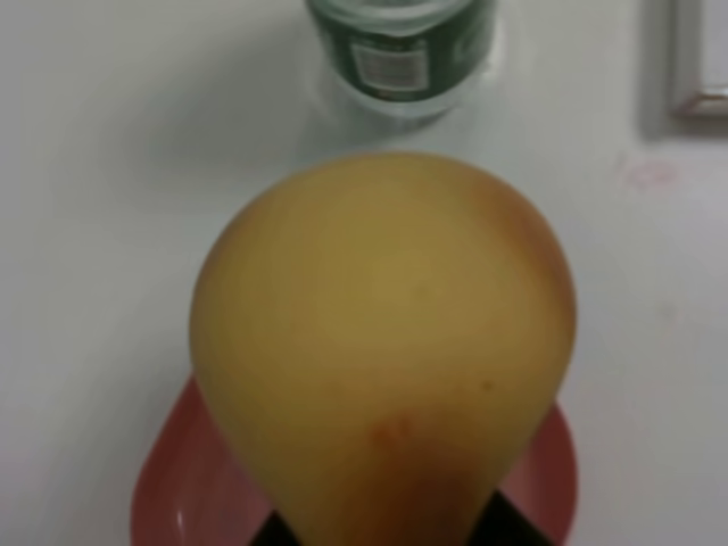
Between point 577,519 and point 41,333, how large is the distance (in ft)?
0.704

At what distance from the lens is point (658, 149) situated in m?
0.254

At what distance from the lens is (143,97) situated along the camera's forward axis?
11.17 inches

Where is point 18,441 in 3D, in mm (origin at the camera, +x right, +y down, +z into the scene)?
(-137, 64, 271)

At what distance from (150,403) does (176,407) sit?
0.021m

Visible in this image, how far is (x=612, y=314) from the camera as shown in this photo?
249 mm

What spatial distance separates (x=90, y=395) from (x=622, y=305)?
0.667ft

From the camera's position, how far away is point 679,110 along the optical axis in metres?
0.252

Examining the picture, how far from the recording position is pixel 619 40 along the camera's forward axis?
26.1 centimetres

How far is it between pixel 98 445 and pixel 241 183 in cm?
11.5

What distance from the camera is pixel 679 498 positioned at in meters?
0.239

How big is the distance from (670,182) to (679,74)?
0.039 m

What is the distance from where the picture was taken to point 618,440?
24.4cm

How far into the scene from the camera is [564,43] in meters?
0.264

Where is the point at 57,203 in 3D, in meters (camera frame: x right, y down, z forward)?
(-0.127, -0.030, 0.283)

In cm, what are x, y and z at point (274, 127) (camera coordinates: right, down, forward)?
(-3.8, -5.9, 27.5)

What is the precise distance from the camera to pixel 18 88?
29.2 centimetres
